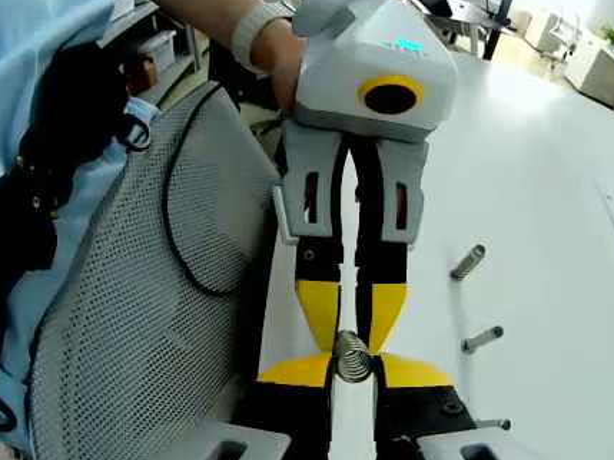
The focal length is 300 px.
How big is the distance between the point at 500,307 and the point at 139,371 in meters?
0.35

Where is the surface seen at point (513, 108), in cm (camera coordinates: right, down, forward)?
(43.5, -26.0, 50.2)

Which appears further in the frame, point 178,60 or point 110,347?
point 178,60

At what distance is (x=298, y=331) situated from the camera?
0.889 feet

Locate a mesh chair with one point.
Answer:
[145,318]

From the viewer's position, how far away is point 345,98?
123 millimetres

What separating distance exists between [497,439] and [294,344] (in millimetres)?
231

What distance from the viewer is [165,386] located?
0.685 feet

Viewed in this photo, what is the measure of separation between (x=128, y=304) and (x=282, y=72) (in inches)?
7.75

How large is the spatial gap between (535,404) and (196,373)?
13.31 inches

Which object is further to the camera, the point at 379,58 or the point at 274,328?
the point at 274,328

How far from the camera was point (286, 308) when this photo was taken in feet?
0.93

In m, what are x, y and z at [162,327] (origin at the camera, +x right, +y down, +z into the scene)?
(-0.119, 0.079, 0.219)

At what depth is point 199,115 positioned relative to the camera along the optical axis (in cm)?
25.7

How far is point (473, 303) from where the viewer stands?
28.3 cm

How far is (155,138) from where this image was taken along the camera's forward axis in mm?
222

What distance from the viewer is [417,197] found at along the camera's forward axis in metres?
0.16
